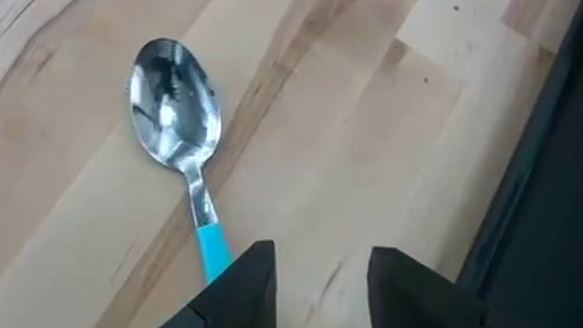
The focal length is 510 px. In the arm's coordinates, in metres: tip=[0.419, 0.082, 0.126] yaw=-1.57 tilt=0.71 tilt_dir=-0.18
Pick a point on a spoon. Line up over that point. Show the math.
Spoon: pixel (171, 94)
Going straight down, the gripper lands at: (262, 309)
Offset right in the image ~ -0.043 m
Offset up in the image ~ 0.091 m
Image right, in the arm's axes = (cos(yaw), sin(yaw)) = (cos(-1.57), sin(-1.57)) = (0.001, -1.000)
Image up, in the arm's axes = (-sin(yaw), cos(yaw)) = (1.000, 0.001)
Move = offset right * image right + offset up * image up = -0.043 * (0.001, -1.000) + 0.091 * (1.000, 0.001) = (0.091, 0.043) m
Goal = tip + move = (0.419, 0.082) + (0.091, 0.043) = (0.510, 0.125) m
Length of the move = sqrt(0.091**2 + 0.043**2) = 0.101 m
Lined up to begin with (within 0.02 m)? 0.101 >= 0.02, so no
